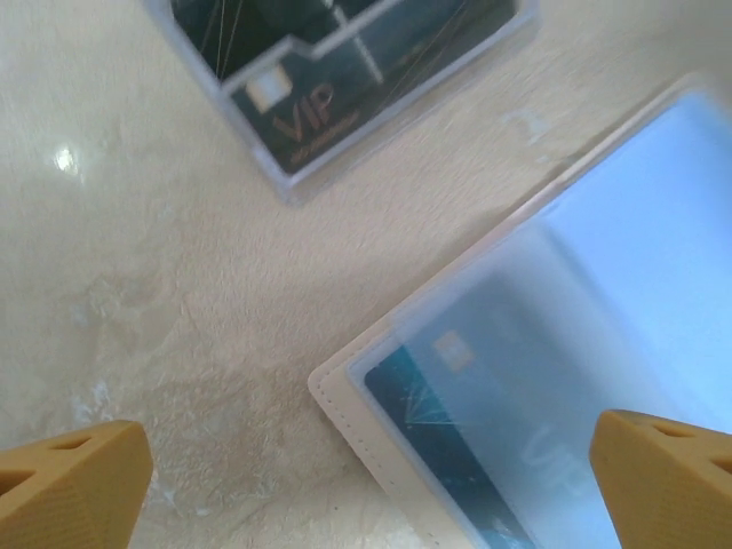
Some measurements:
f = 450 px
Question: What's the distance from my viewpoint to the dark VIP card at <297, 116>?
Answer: 12.9 centimeters

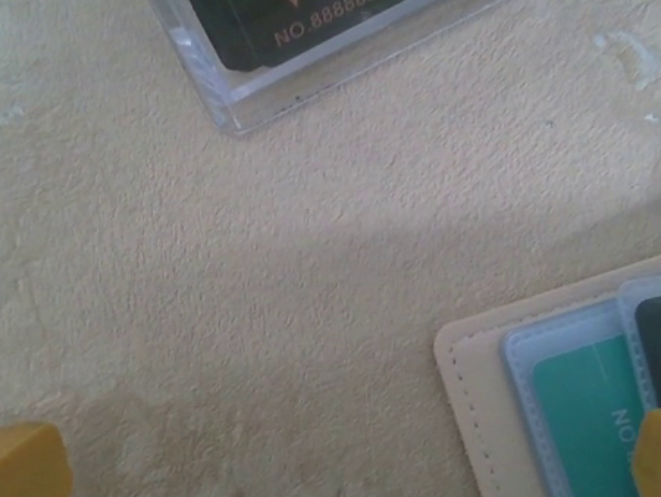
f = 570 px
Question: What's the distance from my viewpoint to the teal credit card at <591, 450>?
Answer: 10.3 centimeters

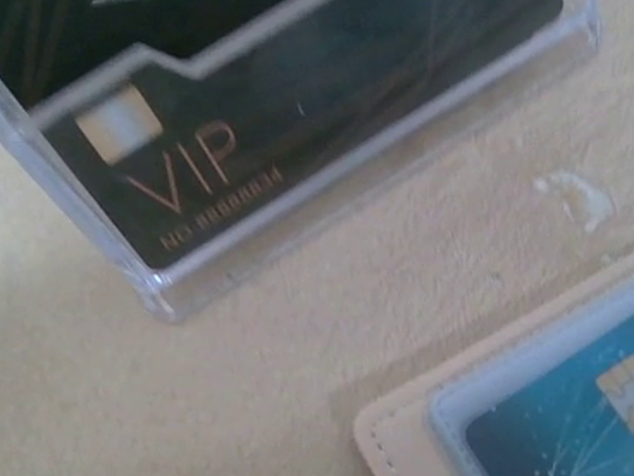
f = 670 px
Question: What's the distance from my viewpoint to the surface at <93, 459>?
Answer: 12.3 centimeters

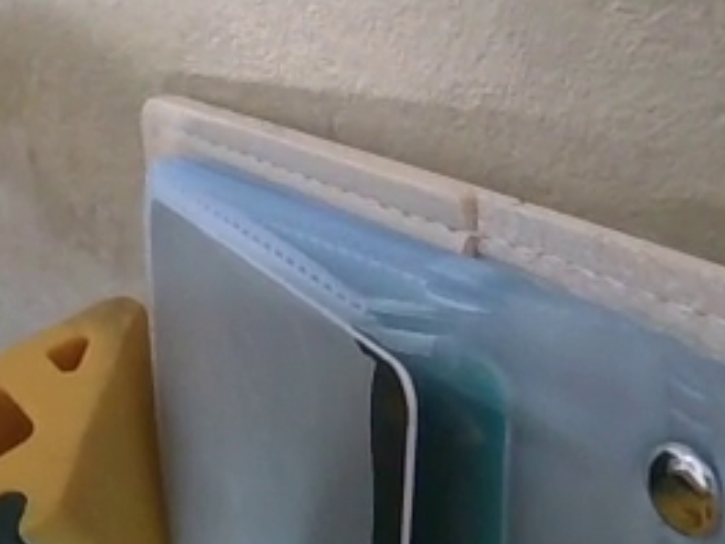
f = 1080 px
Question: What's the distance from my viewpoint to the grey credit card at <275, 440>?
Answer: 11.1 centimeters

